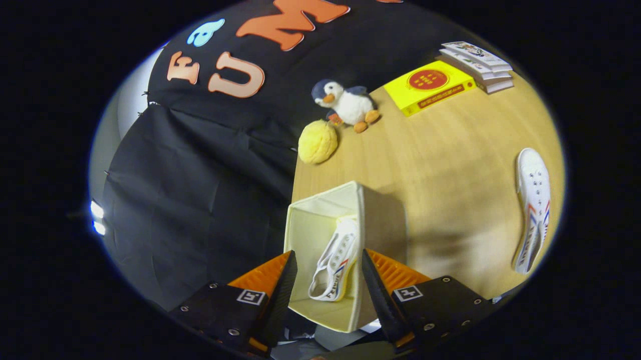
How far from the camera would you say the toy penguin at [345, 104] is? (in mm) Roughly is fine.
Somewhere near 423 mm.
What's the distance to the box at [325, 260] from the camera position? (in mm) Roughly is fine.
Depth: 325 mm.
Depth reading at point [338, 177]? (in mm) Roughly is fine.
Close to 517 mm.
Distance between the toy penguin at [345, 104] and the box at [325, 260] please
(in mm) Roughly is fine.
I'd say 475 mm.
